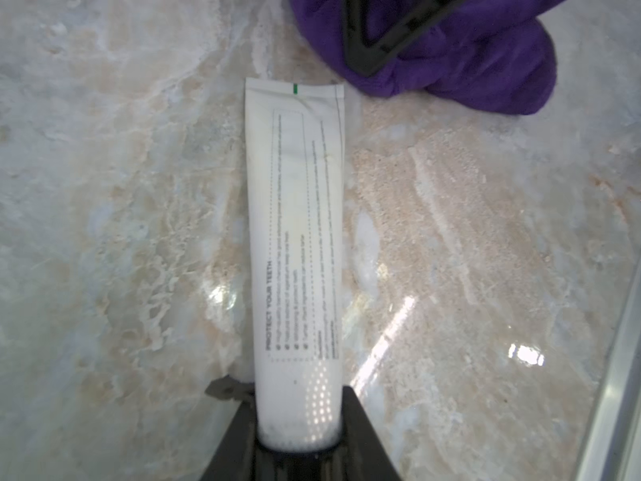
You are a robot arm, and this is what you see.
Operator: Work out whether the cloth seen at 463,55 or the white toothpaste tube seen at 297,233 is the more distant one. Answer in a sentence.
Robot: Comparing the cloth seen at 463,55 with the white toothpaste tube seen at 297,233, the object at greater depth is the cloth.
Operator: distance from camera to the spot at pixel 549,453? Answer in a sentence.
Robot: The camera depth at the spot at pixel 549,453 is 12.0 cm.
Operator: Is the spot at pixel 220,23 nearer than 20 cm to the camera or not? (Y/N)
Robot: Y
Operator: depth check: the spot at pixel 480,124 beyond the spot at pixel 597,437? (Y/N)
Robot: Y
